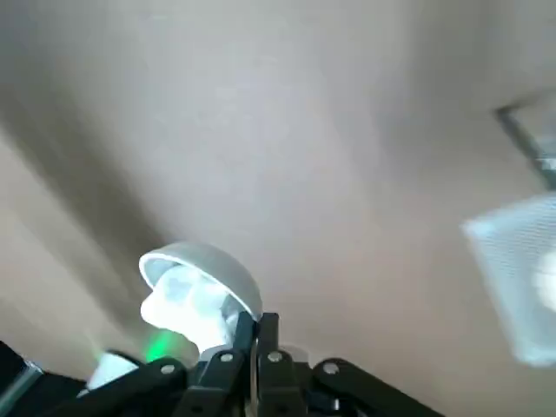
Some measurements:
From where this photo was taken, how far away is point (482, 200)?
29.9 cm

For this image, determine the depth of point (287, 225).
39.5 cm

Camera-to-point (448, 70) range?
24.8 cm

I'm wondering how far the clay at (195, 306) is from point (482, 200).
27.1 cm

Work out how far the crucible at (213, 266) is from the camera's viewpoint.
14.5 cm

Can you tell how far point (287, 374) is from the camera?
9.8 cm

